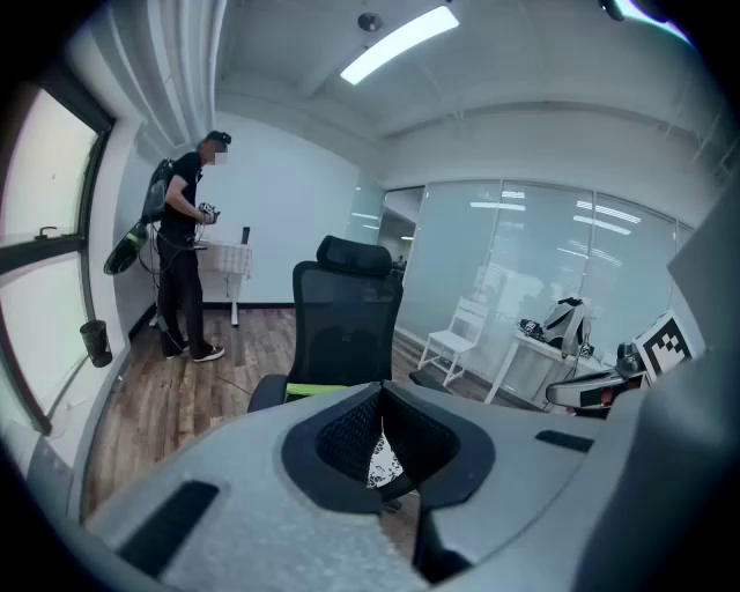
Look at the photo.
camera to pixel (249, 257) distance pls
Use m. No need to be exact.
1.54 m
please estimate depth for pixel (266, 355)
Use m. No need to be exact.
1.39 m
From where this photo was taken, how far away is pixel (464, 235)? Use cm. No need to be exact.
201 cm
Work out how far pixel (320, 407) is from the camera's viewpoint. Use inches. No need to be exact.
3 in
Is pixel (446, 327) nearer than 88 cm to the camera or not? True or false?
False
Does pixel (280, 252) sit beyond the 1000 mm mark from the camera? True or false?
True
